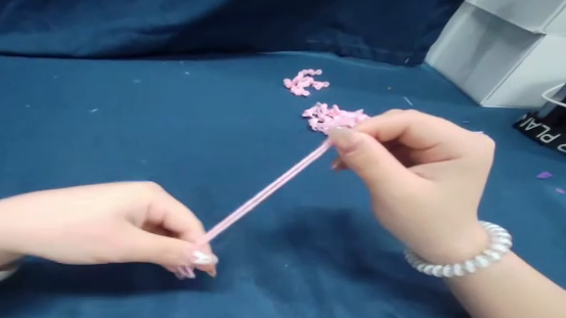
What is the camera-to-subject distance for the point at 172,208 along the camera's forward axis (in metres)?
0.177

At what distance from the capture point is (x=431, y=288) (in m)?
0.261

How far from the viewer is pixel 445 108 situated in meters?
0.609

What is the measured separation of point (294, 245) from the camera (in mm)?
270

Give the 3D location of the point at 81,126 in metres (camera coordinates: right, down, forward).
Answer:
(-0.244, -0.051, 0.381)

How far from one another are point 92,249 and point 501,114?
2.131ft

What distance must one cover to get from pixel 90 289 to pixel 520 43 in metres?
0.671

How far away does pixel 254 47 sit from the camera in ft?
2.315

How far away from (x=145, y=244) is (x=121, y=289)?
88 mm

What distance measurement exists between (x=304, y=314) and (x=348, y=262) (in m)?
0.075

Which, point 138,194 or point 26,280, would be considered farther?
point 26,280

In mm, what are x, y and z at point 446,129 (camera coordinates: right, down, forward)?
(76, -15, 181)

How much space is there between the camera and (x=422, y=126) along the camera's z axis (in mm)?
180

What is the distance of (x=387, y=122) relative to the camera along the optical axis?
0.183m

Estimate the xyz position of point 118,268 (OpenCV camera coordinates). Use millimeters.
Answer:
(-122, 107, 207)

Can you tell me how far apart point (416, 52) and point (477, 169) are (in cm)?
62.6

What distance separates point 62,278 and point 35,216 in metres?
0.110

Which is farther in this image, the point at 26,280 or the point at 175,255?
the point at 26,280

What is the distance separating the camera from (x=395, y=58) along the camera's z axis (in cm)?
73.0

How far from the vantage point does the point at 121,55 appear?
60.6 cm
